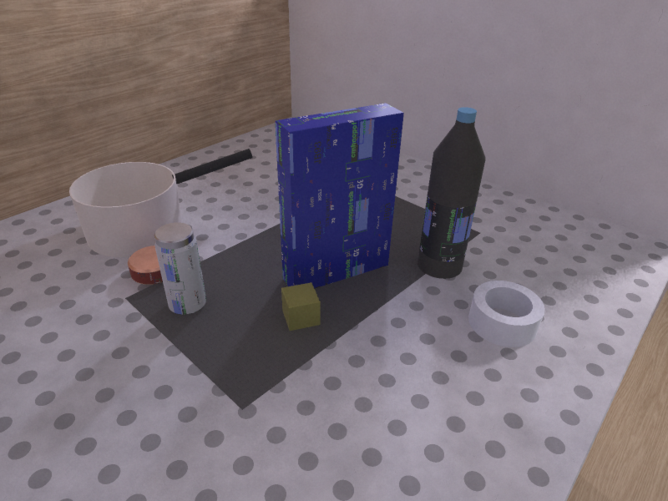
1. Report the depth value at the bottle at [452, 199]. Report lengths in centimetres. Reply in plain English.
83.6 cm from the camera.
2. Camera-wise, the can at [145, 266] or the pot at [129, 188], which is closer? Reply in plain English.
The can, by the look of it.
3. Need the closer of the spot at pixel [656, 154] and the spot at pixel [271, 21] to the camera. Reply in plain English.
The spot at pixel [656, 154] is closer to the camera.
